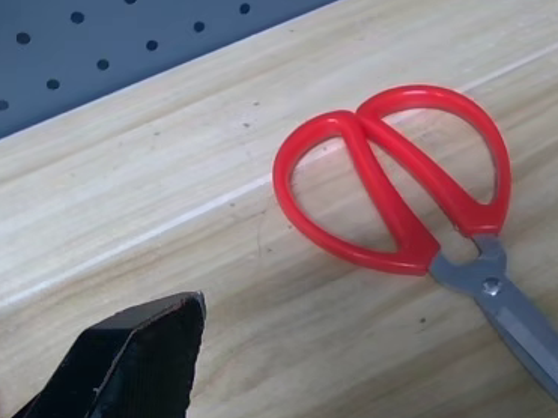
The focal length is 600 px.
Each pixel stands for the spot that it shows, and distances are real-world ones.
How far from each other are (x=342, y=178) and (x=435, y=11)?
117 millimetres

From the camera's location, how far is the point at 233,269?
212mm

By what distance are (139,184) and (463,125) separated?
134 mm

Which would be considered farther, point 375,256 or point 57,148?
point 57,148

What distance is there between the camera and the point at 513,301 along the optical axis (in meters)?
0.178

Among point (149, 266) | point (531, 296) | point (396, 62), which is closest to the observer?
point (531, 296)

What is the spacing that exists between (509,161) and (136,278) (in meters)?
0.143

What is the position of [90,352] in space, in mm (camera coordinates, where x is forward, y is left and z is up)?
(76, 23, -18)

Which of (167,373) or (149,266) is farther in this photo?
(149,266)

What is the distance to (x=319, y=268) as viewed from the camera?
0.672 ft

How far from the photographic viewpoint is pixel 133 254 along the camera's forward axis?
0.226 m

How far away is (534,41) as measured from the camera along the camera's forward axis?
0.263 metres

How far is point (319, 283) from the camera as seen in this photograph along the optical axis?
0.660ft

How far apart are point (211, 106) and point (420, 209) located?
11.0cm

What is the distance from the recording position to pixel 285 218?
22.3 centimetres

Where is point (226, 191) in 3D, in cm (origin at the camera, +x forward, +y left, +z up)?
(23.8, 2.0, 0.6)

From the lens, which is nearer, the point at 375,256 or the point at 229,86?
the point at 375,256

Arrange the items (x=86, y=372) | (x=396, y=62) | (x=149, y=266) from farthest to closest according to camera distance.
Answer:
(x=396, y=62) > (x=149, y=266) > (x=86, y=372)

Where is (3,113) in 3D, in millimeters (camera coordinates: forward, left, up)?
(302, 129, 44)

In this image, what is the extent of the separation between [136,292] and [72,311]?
0.075 feet

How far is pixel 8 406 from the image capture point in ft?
0.638

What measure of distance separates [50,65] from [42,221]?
8.8cm

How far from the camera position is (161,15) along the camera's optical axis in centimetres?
30.0
